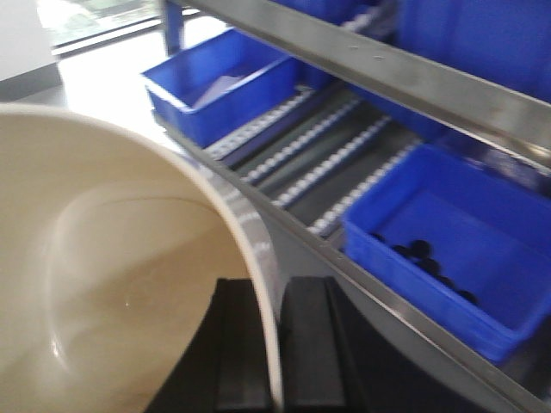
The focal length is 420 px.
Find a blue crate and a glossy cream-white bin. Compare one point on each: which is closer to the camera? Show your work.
Blue crate: at (486, 227), depth ≈ 126.4 cm
Glossy cream-white bin: at (121, 231), depth ≈ 17.2 cm
Compare the depths: 17.2 < 126.4
Answer: glossy cream-white bin
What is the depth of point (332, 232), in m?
1.257
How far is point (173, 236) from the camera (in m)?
0.178
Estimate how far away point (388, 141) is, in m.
1.581
